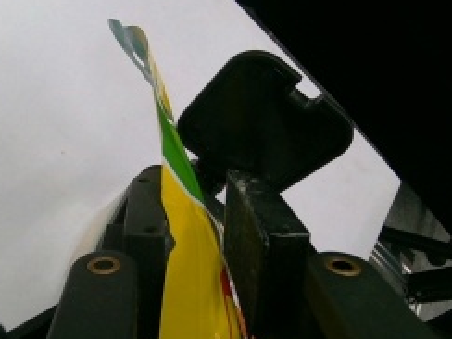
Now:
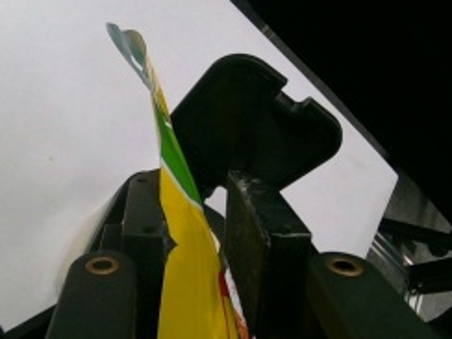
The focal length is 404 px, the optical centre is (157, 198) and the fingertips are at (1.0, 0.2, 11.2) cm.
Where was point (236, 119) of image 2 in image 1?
[249, 115]
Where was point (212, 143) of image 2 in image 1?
[223, 140]
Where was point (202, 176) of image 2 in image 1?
[217, 173]
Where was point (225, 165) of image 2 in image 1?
[231, 163]
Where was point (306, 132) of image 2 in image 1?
[317, 129]
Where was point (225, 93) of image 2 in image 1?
[238, 89]
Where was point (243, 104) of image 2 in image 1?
[257, 100]
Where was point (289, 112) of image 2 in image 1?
[303, 108]
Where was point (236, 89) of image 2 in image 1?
[250, 86]
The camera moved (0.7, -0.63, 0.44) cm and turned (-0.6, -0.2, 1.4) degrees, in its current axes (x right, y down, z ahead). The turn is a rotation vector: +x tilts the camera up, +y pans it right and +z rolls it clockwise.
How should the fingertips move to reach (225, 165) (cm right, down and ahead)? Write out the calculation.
Match in image 1: (231, 163)
Lens distortion: small
Corrected for the turn = (231, 163) rotated by (0.6, 0.2, -1.4) degrees = (232, 157)
Parallax in y = 157 − 165 = -8 px, too small to triangulate
Depth by eye ≈ 21.9 cm
Right of the camera = (x − centre x) × depth ÷ focal length = (225 − 157) × 21.9 ÷ 404 = 3.7 cm
Down from the camera = (y − centre y) × depth ÷ focal length = (165 − 198) × 21.9 ÷ 404 = -1.8 cm
Offset = (right, down, depth) − fingertips = (3.7, -1.8, 21.9) − (1.0, 0.2, 11.2) = (2.7, -2.0, 10.7) cm
Is that point where the fingertips would close? no
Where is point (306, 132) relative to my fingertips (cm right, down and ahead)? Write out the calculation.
Match in image 1: (317, 129)
Lens distortion: small
Corrected for the turn = (317, 129) rotated by (0.6, 0.2, -1.4) degrees = (317, 121)
Parallax in x = 317 − 306 = 11 px
Pixels from centre = 317 − 157 = 160 px
Depth = (focal length × move right − pixels from centre × move ahead) ÷ parallax = (404 × 0.7 − 160 × 0.44) ÷ 11 = (282.8 − 70.4) ÷ 11 = 212.4 ÷ 11 = 19.3 cm
Right of the camera = (x − centre x) × depth ÷ focal length = (306 − 157) × 19.3 ÷ 404 = 7.1 cm
Down from the camera = (y − centre y) × depth ÷ focal length = (132 − 198) × 19.3 ÷ 404 = -3.2 cm
Offset = (right, down, depth) − fingertips = (7.1, -3.2, 19.3) − (1.0, 0.2, 11.2) = (6.1, -3.4, 8.1) cm
Is that point where the fingertips would close? no
